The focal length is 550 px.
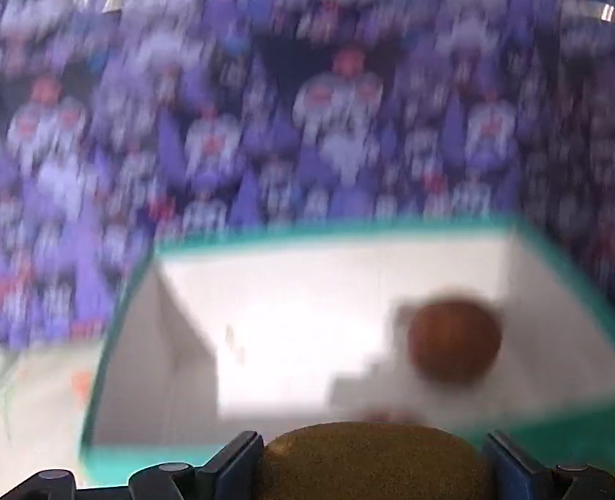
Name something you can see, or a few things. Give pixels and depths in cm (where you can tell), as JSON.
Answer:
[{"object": "teal box", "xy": [611, 308]}, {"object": "brown kiwi", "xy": [373, 498], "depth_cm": 11.6}]

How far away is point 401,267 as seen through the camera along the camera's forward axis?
0.42 m

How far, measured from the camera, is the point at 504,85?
0.38 meters

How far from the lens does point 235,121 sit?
0.37 meters

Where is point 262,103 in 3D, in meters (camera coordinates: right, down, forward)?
(-0.031, -0.099, 0.360)

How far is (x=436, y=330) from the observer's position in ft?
1.26

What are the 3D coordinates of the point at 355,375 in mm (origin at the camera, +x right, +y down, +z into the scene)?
(37, 98, 421)

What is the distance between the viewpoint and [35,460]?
353 millimetres

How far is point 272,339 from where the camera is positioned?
0.45 m

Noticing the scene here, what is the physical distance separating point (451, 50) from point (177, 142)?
7.92 inches

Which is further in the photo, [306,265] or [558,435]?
[306,265]

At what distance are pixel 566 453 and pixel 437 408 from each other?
149mm

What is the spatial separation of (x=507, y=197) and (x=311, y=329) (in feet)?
0.63

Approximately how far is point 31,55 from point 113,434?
24.8cm

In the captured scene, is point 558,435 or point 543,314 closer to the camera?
point 558,435

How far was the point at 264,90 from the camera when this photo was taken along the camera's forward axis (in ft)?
1.16

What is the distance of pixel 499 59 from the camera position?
37.2 cm

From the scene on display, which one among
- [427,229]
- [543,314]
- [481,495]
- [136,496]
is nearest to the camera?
[136,496]
